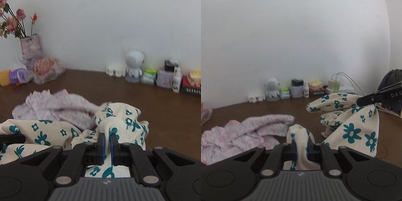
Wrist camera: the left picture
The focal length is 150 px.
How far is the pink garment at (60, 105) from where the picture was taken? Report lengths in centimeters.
approx. 40.3 cm
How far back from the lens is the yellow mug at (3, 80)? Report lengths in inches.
approx. 30.4 in
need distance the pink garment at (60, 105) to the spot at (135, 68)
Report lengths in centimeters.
approx. 37.0 cm
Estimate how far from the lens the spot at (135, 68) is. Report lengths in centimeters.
approx. 61.8 cm
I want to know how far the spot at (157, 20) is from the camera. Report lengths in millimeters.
approx. 517 mm
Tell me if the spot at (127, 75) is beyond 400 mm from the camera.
yep
